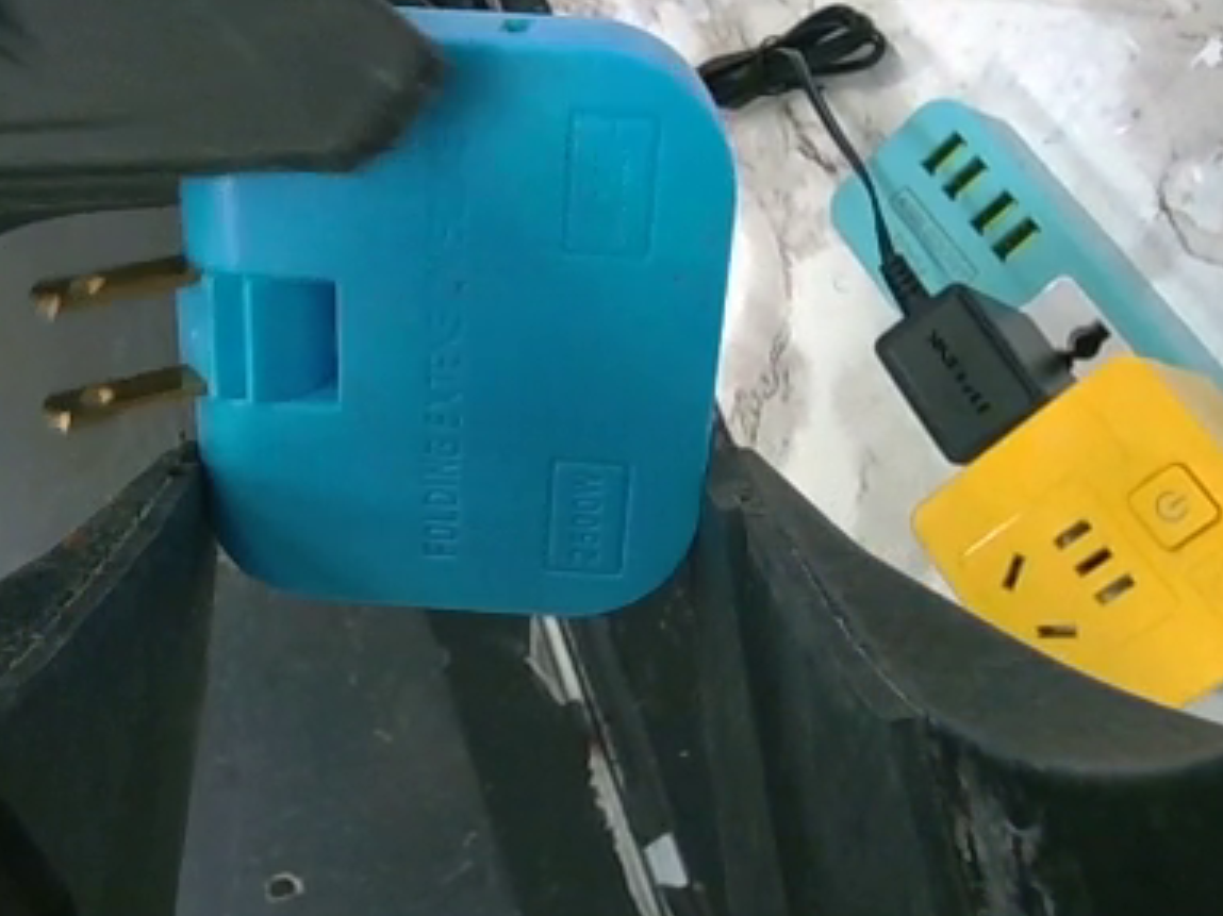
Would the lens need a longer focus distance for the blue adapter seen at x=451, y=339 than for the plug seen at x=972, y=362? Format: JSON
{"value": "no"}
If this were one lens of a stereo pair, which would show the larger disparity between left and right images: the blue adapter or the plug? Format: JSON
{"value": "the blue adapter"}
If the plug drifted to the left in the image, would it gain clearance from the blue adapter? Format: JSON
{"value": "no"}
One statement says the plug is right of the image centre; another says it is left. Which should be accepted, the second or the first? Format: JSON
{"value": "the first"}
